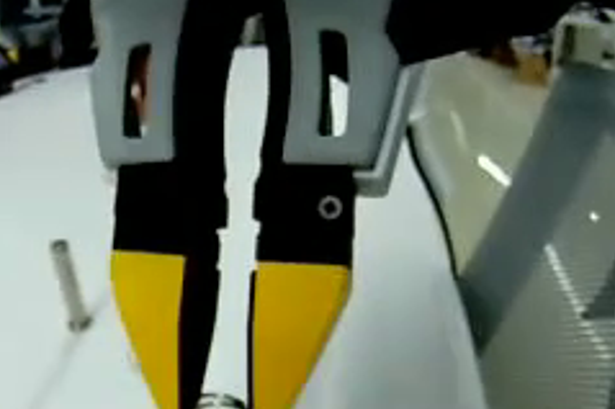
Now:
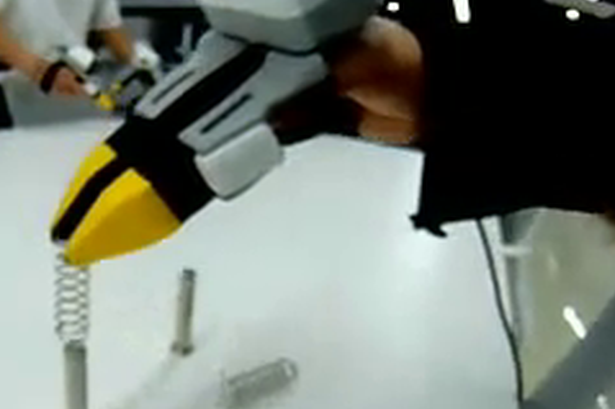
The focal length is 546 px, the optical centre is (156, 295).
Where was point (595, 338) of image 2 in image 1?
[522, 182]
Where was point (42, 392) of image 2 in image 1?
out of view
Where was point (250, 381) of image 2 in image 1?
hidden
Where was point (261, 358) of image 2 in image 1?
hidden
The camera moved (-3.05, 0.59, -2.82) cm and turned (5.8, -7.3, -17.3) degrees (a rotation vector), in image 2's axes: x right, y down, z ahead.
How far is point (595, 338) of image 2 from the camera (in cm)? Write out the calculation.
Same point in image 1: (522, 182)
Lens distortion: too large to triangulate
Estimated depth ≈ 26.9 cm
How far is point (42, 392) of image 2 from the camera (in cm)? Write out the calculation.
Same point in image 1: out of view, so can't triangulate
Estimated depth ≈ 32.2 cm
